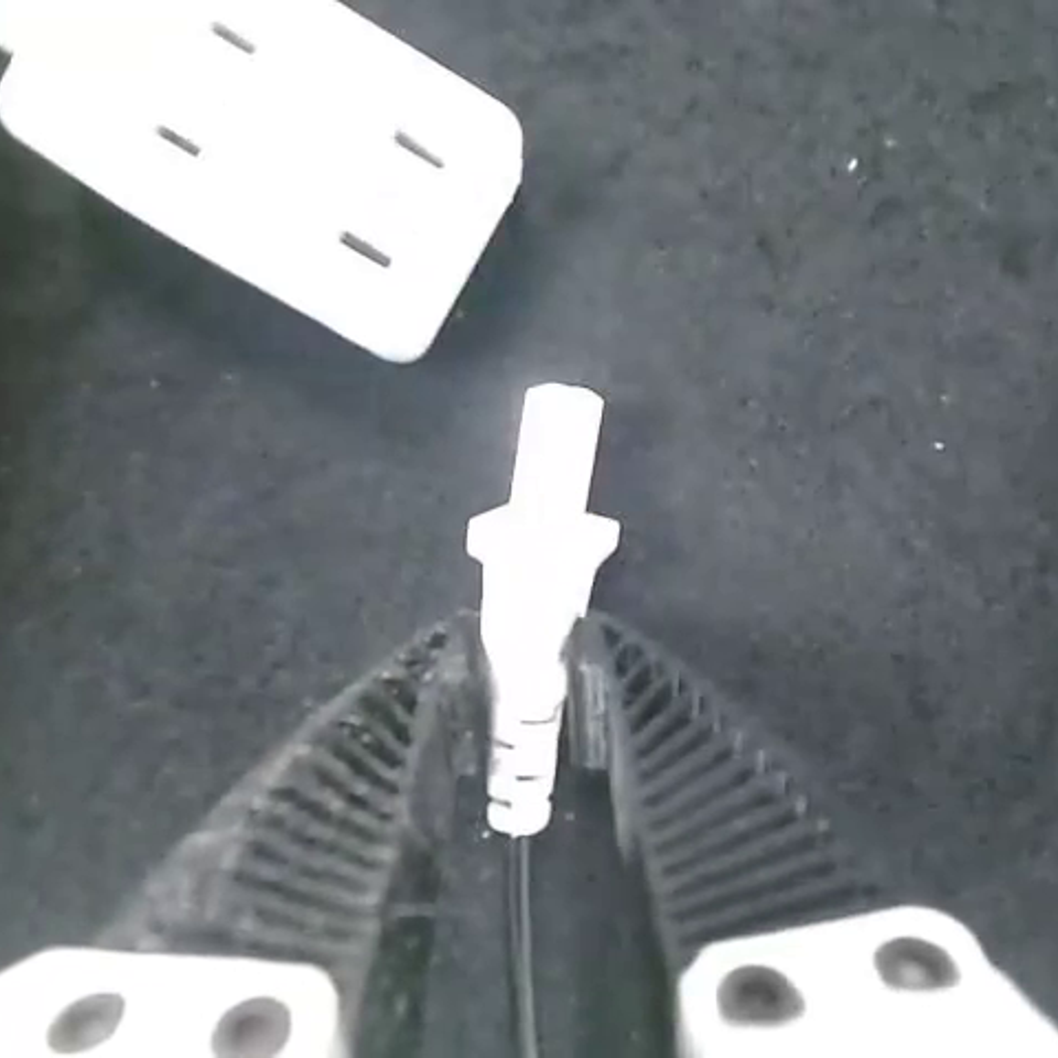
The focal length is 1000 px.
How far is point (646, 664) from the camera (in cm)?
11.3
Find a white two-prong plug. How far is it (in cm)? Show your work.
Position in the image: (547, 508)
Edges: (489, 746), (579, 387)
Apparent span = sqrt((579 - 489)^2 + (746 - 387)^2) = 370 px
True span: about 4.4 cm
Depth = focal length * true span / apparent span = 1000 * 4.4 / 370 = 11.9 cm
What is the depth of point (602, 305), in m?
0.124
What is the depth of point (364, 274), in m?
0.103
